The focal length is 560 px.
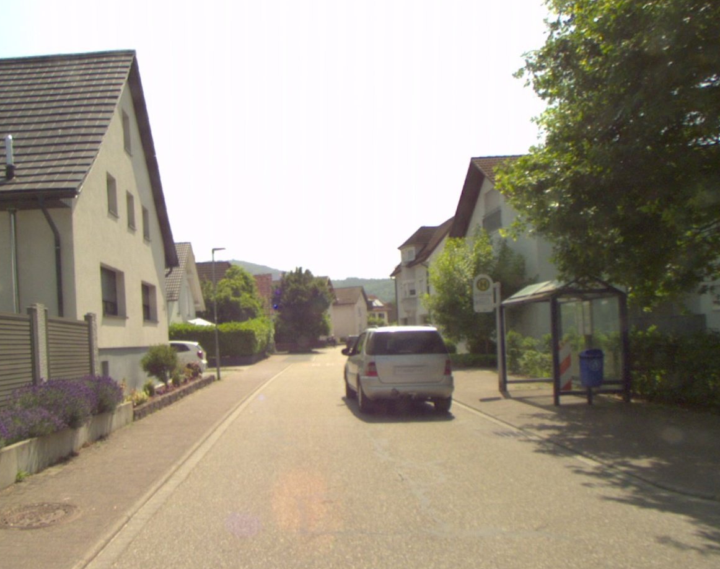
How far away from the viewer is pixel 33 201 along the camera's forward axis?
993cm

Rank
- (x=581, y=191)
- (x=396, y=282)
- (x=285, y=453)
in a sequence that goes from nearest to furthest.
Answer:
(x=285, y=453), (x=581, y=191), (x=396, y=282)

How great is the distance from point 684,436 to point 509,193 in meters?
4.64

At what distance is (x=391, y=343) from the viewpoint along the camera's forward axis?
34.9 feet

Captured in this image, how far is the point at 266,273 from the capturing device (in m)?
72.5

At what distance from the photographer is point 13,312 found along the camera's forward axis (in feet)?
34.4

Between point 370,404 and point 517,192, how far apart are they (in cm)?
451

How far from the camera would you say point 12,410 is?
258 inches

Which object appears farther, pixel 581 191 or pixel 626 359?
pixel 626 359

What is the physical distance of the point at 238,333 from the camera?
33.5 m

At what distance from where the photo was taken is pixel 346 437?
368 inches

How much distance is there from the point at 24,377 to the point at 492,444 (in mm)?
7003

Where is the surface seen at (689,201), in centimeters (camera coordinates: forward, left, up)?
(862, -432, 106)

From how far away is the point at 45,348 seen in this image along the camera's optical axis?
7.82 m

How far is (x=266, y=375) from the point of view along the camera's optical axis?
78.3ft

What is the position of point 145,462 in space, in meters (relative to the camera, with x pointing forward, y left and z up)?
(7.23, 2.99, -2.45)

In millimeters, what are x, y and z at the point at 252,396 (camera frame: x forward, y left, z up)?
(15512, 3148, -3182)

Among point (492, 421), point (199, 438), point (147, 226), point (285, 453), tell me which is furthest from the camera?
point (147, 226)

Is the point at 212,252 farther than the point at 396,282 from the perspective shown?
No

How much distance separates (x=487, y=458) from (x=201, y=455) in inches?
159

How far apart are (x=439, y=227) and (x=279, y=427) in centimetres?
3720

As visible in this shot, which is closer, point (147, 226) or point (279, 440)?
point (279, 440)

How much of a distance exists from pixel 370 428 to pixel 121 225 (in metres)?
8.80
